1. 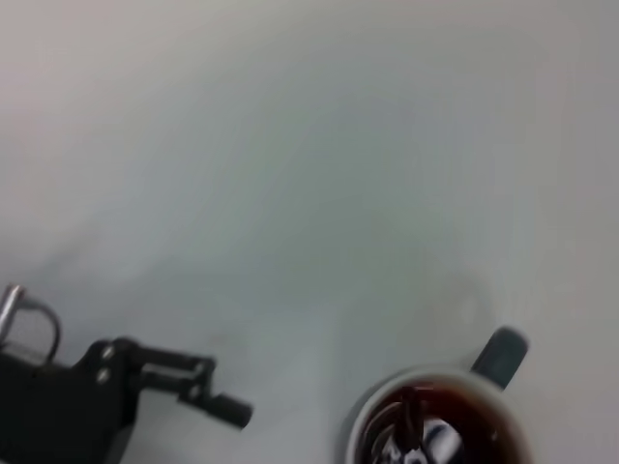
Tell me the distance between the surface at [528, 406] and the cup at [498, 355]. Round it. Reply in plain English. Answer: roughly 0.06 metres
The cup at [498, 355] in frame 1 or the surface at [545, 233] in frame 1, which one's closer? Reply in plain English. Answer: Closer: the cup at [498, 355] in frame 1
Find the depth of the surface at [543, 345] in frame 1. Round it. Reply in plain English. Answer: Its depth is about 0.34 metres.
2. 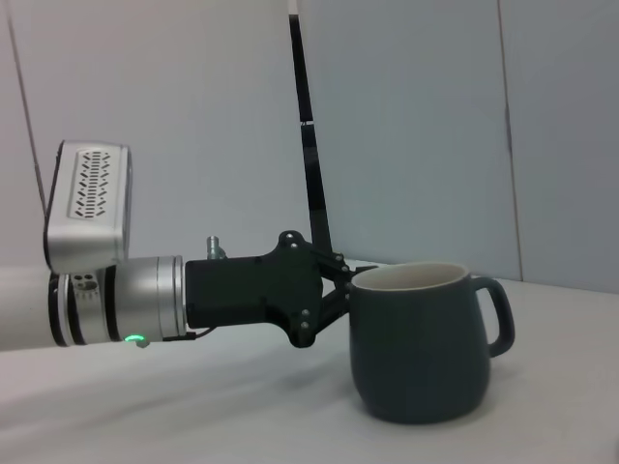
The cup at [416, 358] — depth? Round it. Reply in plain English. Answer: Close to 0.37 metres.
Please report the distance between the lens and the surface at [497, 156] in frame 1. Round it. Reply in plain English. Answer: About 0.39 metres.
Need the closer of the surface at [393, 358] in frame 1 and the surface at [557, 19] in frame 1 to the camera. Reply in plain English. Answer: I'd say the surface at [393, 358] in frame 1.
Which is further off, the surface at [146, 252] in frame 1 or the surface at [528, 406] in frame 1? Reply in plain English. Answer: the surface at [146, 252] in frame 1
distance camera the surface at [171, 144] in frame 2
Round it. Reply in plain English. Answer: 0.87 metres.
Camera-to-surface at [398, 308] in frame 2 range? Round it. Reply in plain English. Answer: Roughly 0.37 metres from the viewpoint.
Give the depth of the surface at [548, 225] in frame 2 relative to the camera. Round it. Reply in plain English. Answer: 0.65 metres.
